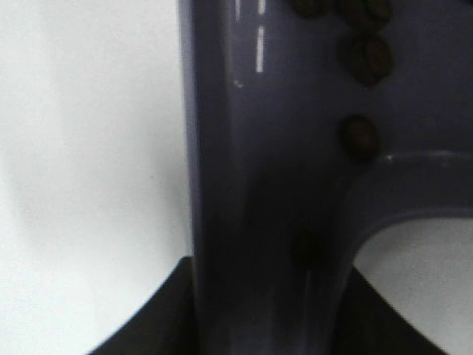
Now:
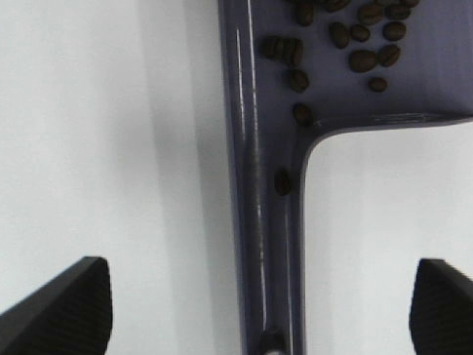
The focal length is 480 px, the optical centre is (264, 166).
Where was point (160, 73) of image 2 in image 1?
out of view
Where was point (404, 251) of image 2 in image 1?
out of view
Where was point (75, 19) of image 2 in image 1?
out of view
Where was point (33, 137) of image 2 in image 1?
out of view
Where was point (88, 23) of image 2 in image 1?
out of view
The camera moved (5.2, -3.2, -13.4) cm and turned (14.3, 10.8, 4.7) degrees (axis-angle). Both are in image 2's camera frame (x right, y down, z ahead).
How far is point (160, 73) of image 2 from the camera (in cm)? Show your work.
Same point in image 1: out of view, so can't triangulate
Depth by eye ~ 21.5 cm
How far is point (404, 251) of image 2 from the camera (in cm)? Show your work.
Same point in image 1: out of view, so can't triangulate
Depth by eye ~ 24.7 cm
